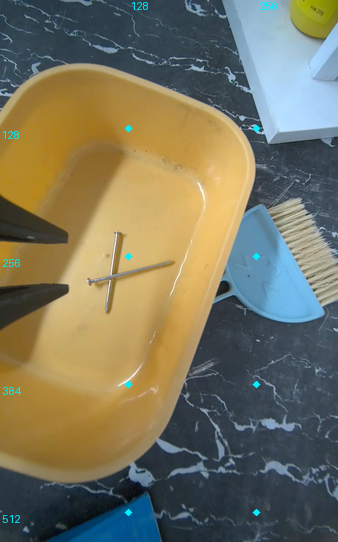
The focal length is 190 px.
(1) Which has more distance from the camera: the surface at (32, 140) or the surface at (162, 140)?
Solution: surface at (162, 140)
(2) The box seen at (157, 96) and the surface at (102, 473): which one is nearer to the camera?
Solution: surface at (102, 473)
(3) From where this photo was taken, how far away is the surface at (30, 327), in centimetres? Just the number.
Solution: 16.3
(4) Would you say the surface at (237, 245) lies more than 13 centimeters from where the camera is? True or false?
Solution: True.
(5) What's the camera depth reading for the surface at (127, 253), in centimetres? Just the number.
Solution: 18.2
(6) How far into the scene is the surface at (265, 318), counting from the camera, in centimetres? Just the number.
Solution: 18.9
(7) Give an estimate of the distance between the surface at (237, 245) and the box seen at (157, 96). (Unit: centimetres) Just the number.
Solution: 14.0
